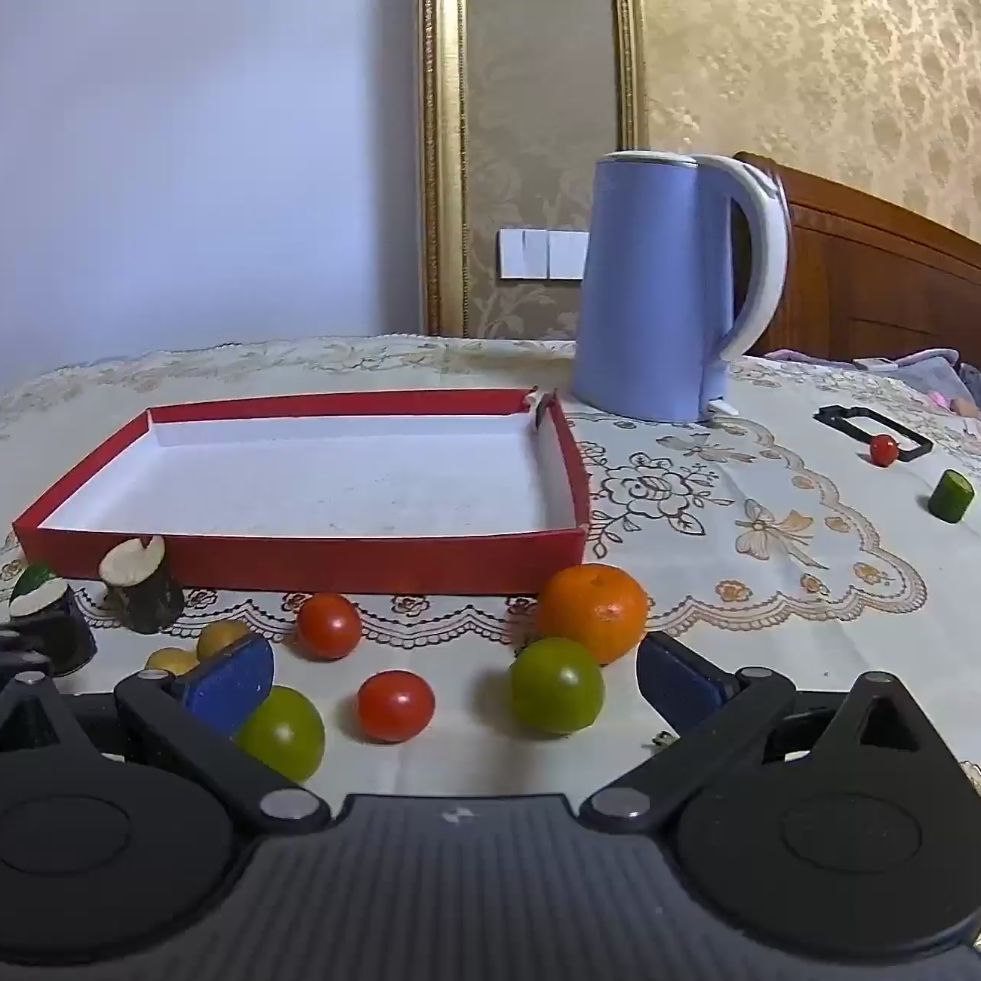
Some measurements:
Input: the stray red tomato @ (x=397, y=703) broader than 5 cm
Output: no
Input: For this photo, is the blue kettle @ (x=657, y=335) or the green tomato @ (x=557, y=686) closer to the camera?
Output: the green tomato
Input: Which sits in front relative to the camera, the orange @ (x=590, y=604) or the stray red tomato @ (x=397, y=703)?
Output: the stray red tomato
